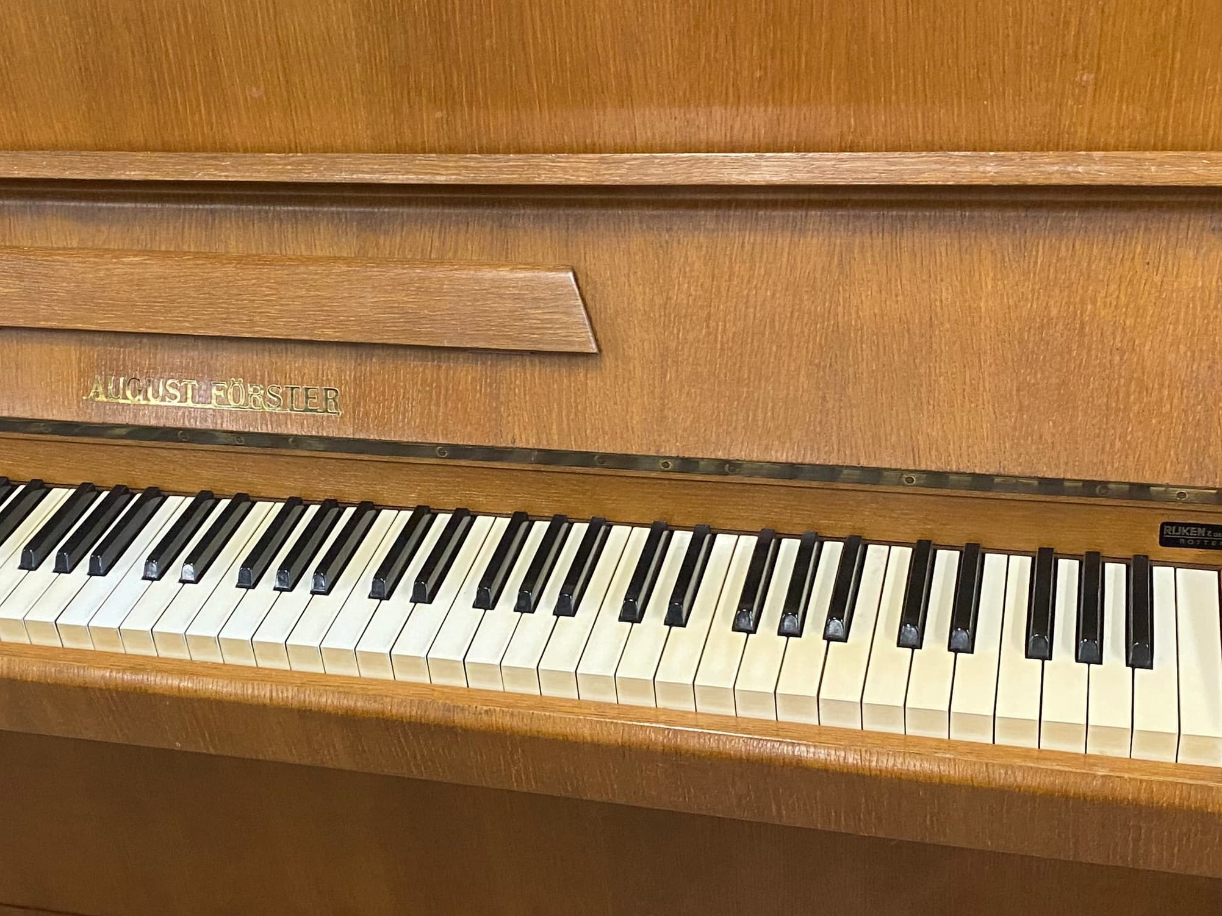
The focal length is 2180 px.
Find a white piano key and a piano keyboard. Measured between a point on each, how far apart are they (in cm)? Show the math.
White piano key: at (1200, 668), depth ≈ 125.1 cm
Piano keyboard: at (409, 593), depth ≈ 140.1 cm
Gap across the image ≈ 45.8 cm
Depth gap = 140.1 − 125.1 = 15.0 cm
Straight-line distance = √(gap across the image² + depth gap²) = √(45.8² + 15.0²) = 48.2 cm
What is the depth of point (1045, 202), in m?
1.31
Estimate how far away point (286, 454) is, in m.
1.50
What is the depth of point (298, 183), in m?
1.44
